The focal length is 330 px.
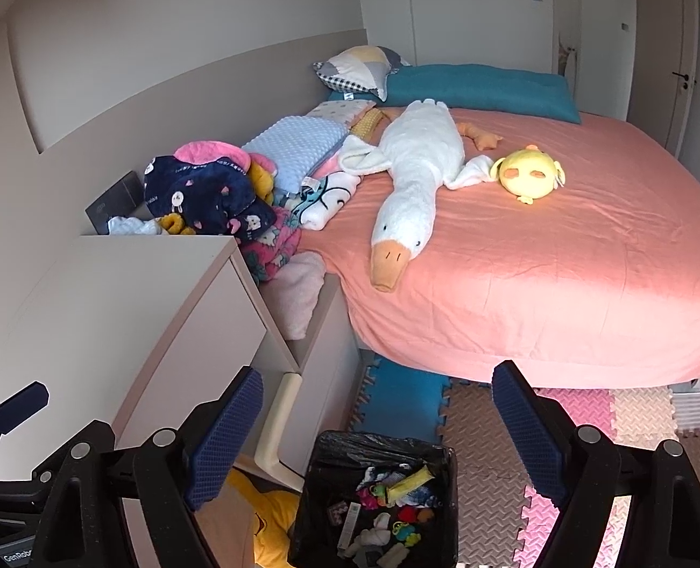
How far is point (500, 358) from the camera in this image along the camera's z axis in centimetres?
81.4

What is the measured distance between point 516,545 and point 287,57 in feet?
6.49

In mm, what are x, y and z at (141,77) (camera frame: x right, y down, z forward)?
(-562, -533, 612)

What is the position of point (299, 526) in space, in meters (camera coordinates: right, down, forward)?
(-0.122, 0.527, 0.573)

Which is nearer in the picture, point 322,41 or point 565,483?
point 565,483

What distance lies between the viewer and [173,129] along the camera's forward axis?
2.535 ft

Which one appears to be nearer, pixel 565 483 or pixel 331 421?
pixel 565 483

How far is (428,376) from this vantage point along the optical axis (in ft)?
3.35

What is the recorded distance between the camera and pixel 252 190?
2.127 ft

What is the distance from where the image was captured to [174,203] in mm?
621

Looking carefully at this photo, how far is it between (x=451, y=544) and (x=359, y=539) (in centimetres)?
27.9

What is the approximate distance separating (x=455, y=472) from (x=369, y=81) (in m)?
1.72

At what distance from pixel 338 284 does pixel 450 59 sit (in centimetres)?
241.8

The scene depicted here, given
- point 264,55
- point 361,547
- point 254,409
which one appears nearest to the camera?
point 254,409

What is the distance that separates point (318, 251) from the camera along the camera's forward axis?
0.80 metres

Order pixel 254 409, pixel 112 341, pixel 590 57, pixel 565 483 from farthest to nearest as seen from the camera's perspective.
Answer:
pixel 590 57 → pixel 112 341 → pixel 254 409 → pixel 565 483

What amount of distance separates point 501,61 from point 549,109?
3.813 ft

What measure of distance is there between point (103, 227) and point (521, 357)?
3.634ft

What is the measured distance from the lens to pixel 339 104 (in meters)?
1.46

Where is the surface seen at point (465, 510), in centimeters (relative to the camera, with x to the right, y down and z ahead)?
(29.0, 60.4, 68.5)

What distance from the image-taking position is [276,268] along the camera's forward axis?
739mm

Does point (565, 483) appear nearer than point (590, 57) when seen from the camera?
Yes

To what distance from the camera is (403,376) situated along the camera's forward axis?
1.04m
